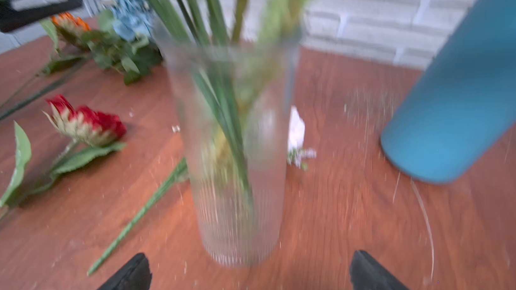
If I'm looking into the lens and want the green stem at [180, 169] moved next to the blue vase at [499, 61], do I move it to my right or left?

left

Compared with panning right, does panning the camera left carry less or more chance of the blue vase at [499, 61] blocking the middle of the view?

less

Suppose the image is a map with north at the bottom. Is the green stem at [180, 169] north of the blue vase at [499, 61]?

yes

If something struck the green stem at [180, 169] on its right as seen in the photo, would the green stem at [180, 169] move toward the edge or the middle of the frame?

the edge

